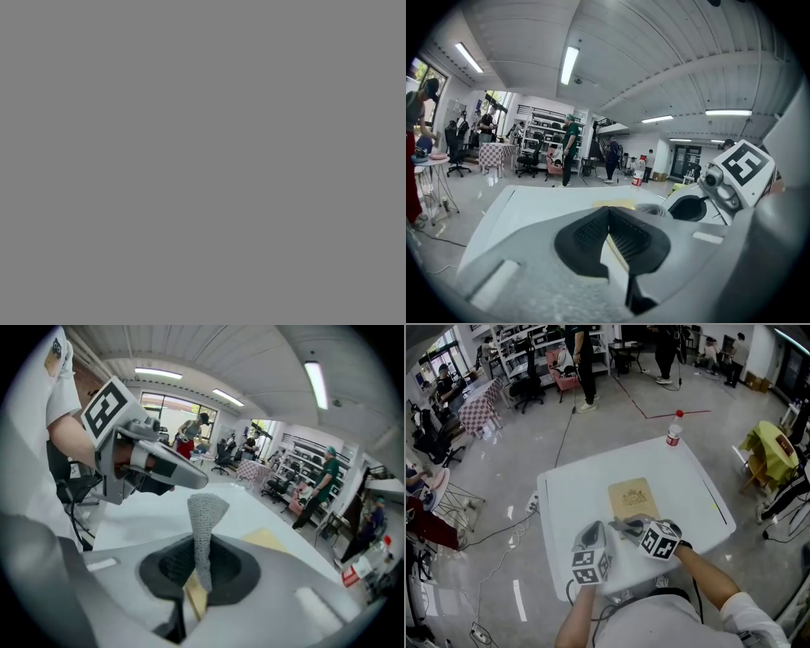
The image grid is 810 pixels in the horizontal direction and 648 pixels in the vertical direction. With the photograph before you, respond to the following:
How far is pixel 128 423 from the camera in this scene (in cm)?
8.9

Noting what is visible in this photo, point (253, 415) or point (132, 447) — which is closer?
point (132, 447)

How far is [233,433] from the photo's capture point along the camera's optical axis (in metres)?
4.50

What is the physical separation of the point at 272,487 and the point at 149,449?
2984mm

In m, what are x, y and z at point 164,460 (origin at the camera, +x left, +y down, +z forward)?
(0.044, -0.029, 0.106)

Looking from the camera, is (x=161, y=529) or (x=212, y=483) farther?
(x=212, y=483)

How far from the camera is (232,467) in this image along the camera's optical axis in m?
4.20

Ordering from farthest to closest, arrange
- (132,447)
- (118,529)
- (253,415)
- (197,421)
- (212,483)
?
(253,415), (212,483), (197,421), (118,529), (132,447)

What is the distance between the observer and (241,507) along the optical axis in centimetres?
37.5

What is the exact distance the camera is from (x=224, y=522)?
0.936ft

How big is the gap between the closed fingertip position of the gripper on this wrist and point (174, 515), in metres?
0.18

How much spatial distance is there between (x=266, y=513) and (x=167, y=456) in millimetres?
440

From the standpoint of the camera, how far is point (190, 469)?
120mm

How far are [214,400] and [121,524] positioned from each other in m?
5.04

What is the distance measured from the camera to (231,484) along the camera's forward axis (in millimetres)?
546

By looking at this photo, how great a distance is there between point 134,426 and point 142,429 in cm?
1.2

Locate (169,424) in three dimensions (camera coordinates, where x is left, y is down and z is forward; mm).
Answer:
(1420, -2604, 3578)

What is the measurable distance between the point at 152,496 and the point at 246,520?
34.2 cm

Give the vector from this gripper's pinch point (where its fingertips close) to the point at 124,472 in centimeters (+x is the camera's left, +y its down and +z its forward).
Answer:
(10.5, -7.2, 0.8)

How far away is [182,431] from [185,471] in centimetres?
188.3

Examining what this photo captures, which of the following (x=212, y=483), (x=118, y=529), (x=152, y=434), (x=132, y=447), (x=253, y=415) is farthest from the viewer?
(x=253, y=415)

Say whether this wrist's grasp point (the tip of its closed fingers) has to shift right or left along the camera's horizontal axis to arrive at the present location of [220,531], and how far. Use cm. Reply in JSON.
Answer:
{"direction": "right", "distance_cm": 5.6}

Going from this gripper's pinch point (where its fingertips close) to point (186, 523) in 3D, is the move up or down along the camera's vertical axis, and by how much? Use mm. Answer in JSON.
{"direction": "down", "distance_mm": 52}

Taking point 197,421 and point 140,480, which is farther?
point 197,421

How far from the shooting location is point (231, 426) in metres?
4.36

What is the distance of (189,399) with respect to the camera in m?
3.10

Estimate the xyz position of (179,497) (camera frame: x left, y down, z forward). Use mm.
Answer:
(85, 45, 346)
